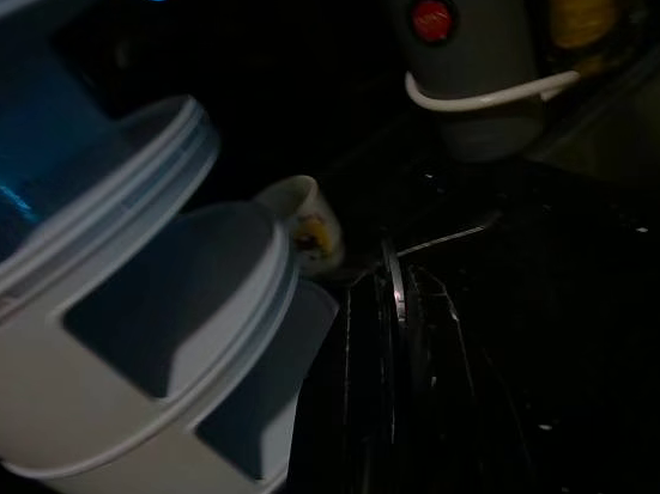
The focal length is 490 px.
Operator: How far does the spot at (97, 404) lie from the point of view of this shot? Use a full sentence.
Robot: Looking through the camera, the spot at (97, 404) is about 26.3 centimetres away.
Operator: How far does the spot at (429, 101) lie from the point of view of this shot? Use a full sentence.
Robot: Looking through the camera, the spot at (429, 101) is about 47.8 centimetres away.
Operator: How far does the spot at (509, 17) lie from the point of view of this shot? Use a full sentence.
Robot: Looking through the camera, the spot at (509, 17) is about 42.7 centimetres away.
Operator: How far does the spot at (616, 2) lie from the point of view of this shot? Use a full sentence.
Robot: Looking through the camera, the spot at (616, 2) is about 52.1 centimetres away.
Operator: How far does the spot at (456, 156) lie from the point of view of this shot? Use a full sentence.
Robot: Looking through the camera, the spot at (456, 156) is about 52.3 centimetres away.
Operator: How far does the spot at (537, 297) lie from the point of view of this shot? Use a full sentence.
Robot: Looking through the camera, the spot at (537, 297) is about 35.6 centimetres away.
